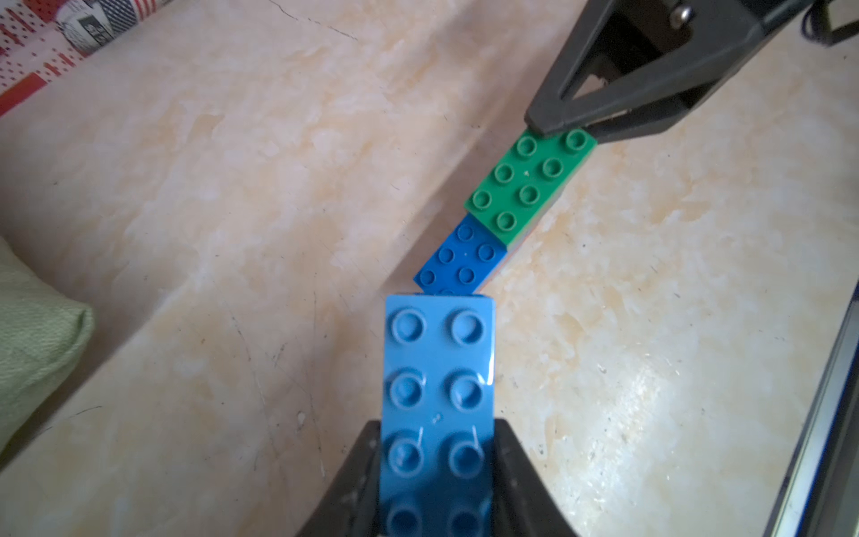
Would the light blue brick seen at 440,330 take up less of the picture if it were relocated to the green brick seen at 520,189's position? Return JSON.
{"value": "yes"}
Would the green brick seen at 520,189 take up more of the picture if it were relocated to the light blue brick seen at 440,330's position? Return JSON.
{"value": "yes"}
